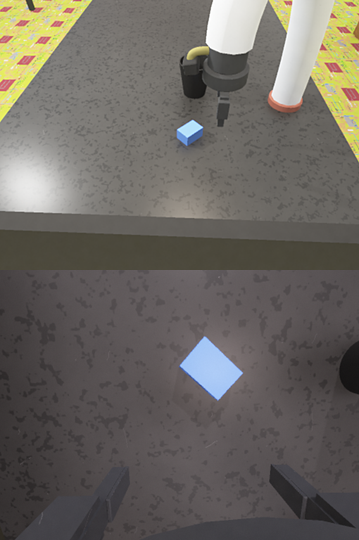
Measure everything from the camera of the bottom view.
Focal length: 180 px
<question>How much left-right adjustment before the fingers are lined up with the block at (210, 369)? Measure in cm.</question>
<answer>1.8 cm right</answer>
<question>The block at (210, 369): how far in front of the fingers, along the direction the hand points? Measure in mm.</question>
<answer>around 82 mm</answer>
